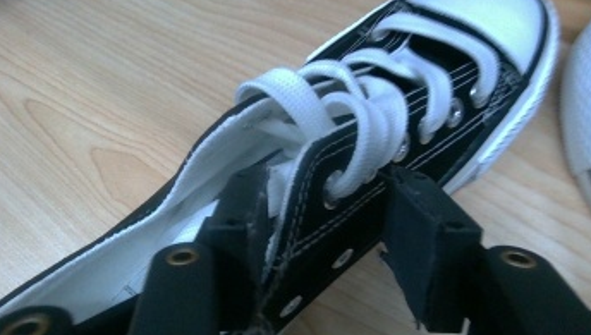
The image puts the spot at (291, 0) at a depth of 232 millimeters.
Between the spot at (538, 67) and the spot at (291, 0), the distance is 143 millimeters.
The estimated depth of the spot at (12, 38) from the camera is 234 millimeters.
